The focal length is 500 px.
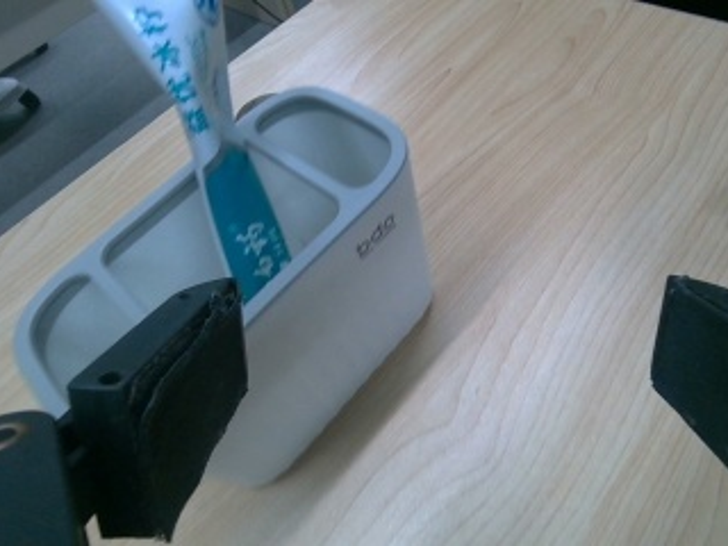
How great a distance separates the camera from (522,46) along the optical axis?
37.1 cm

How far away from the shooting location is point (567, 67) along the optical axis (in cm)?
34.8

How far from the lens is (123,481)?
65mm

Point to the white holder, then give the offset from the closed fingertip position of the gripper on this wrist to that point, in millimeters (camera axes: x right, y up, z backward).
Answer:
[346, 294], offset (-23, -1, -82)

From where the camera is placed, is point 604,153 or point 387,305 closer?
point 387,305

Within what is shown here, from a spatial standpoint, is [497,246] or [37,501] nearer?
[37,501]

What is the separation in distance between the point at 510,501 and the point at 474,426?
1.41 inches

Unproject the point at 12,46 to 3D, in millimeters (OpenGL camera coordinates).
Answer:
(-763, 494, -1122)

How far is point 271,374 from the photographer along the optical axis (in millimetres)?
188

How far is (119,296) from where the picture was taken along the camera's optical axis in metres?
0.18

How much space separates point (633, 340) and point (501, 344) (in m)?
0.06

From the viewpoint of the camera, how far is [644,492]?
0.658 feet

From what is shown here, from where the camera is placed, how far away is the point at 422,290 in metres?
0.24

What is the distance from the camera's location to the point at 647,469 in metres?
0.20

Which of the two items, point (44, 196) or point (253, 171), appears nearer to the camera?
point (253, 171)

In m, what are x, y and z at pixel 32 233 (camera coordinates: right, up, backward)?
(-0.244, 0.029, -0.379)

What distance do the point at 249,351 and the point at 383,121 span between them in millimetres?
99
